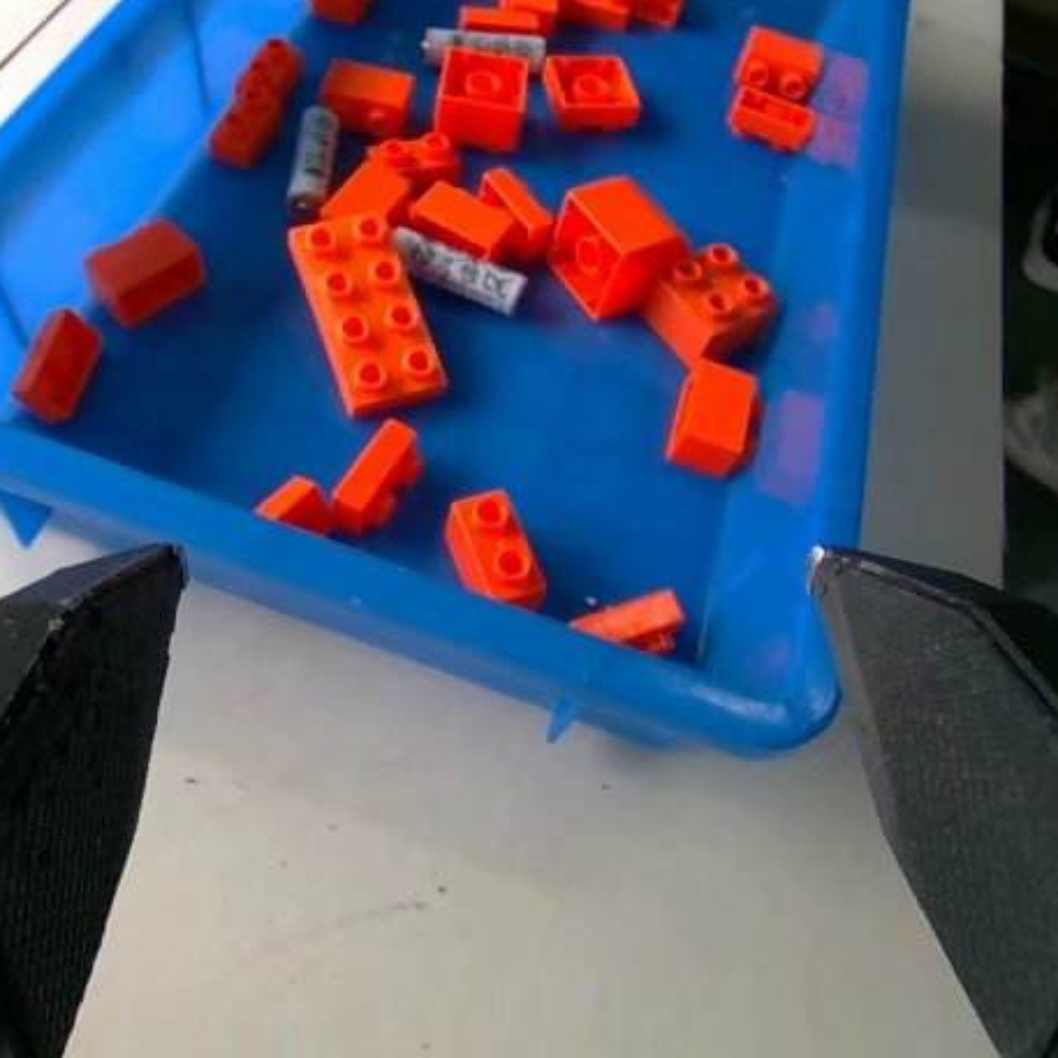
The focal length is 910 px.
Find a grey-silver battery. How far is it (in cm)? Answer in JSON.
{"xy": [429, 260], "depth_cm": 28.0}
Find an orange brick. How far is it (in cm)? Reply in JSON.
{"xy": [366, 316], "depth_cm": 26.2}
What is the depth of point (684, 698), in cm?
17.9
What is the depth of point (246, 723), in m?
0.22
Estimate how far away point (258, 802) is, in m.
0.21
